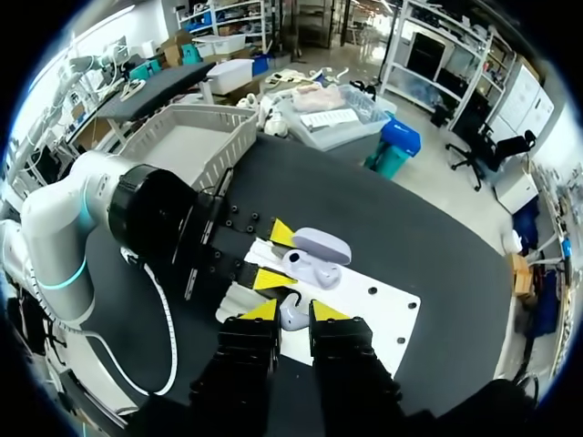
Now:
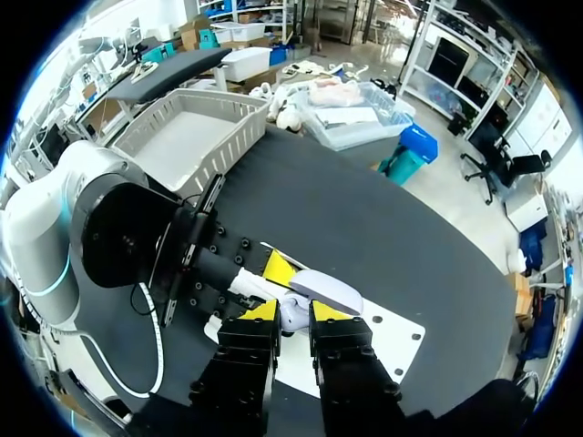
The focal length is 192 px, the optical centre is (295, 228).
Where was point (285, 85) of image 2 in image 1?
[269, 94]
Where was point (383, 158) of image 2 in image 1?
[367, 155]
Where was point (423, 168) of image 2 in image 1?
[408, 162]
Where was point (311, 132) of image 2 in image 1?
[298, 136]
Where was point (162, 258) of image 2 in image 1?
[185, 236]
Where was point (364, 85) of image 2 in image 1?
[344, 87]
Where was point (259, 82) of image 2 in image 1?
[244, 93]
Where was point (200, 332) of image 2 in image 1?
[212, 319]
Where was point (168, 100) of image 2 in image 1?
[163, 115]
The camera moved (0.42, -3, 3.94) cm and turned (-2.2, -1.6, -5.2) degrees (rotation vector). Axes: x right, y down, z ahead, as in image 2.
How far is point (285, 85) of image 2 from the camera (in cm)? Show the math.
Same point in image 1: (269, 94)
Lens distortion: too large to triangulate
Depth: about 75.9 cm
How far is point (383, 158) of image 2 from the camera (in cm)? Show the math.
Same point in image 1: (367, 155)
Lens distortion: too large to triangulate
Depth: about 68.1 cm
